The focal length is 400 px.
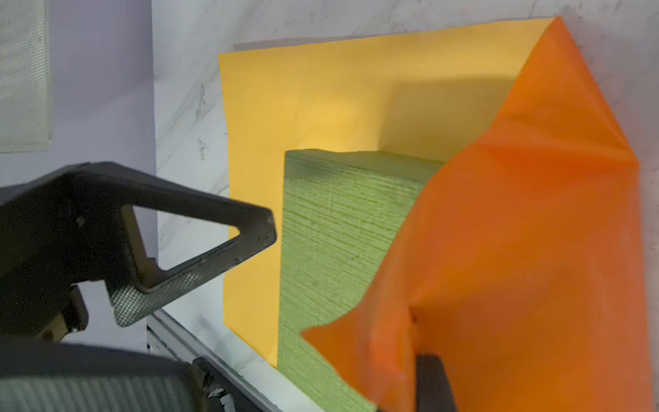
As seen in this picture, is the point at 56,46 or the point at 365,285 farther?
the point at 56,46

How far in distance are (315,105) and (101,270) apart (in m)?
0.196

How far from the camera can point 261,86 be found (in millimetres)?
397

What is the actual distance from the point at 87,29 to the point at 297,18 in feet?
1.471

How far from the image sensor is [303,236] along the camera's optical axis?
23.9 centimetres

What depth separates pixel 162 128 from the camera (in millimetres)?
655

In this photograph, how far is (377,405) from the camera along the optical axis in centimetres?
8.3

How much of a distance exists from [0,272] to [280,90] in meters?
0.256

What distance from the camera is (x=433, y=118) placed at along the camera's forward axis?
0.247 meters

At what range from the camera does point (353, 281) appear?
20.8 cm

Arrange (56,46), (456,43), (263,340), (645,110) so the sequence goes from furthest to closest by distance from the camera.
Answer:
(56,46), (263,340), (456,43), (645,110)

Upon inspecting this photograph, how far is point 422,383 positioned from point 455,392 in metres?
0.026

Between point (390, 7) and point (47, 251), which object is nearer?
point (47, 251)

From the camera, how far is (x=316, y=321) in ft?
0.779

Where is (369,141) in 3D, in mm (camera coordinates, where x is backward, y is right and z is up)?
(-298, 31, 46)

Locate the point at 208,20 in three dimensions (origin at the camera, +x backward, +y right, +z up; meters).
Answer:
(-0.496, -0.141, 0.210)

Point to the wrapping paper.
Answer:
[527, 237]

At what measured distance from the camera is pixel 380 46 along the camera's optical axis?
275 mm
